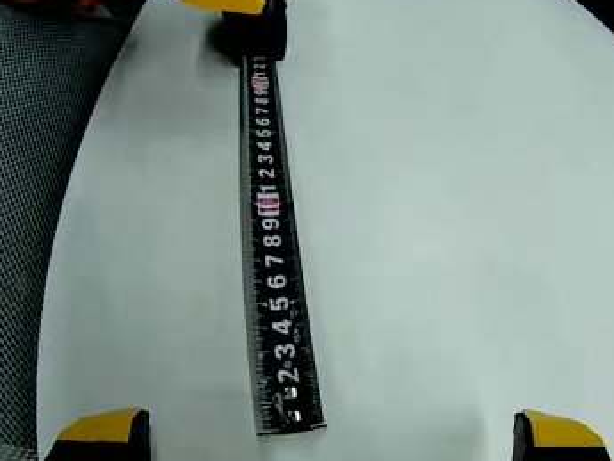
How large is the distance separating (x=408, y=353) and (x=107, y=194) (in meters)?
0.187

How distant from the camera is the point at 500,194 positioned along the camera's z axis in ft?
0.624

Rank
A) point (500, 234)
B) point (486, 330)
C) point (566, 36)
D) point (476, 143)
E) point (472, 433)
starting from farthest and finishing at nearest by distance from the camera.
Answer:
1. point (566, 36)
2. point (476, 143)
3. point (500, 234)
4. point (486, 330)
5. point (472, 433)

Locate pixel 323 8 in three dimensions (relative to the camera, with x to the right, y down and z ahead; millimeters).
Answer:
(12, -199, 296)

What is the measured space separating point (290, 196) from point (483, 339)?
115 millimetres

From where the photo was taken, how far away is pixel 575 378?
138mm

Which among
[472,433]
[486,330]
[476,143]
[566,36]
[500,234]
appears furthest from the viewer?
[566,36]

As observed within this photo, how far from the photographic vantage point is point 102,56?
0.946 feet

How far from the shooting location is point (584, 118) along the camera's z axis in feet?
0.725

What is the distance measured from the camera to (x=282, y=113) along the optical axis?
0.221 metres

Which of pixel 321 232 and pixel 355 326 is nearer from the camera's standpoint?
pixel 355 326

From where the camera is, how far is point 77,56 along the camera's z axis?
0.860ft

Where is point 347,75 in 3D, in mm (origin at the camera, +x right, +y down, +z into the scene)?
(27, -107, 243)

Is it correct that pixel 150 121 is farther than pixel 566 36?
No

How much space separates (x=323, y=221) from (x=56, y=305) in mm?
153

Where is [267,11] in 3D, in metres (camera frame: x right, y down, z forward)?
(-0.029, -0.151, 0.228)

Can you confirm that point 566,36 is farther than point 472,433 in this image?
Yes

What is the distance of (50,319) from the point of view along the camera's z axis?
166mm

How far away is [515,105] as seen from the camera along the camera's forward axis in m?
0.226

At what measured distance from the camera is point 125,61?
0.276 metres

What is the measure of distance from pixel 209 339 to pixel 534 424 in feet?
0.439

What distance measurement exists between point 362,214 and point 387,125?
0.216 feet

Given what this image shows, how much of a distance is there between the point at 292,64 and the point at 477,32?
0.558 ft
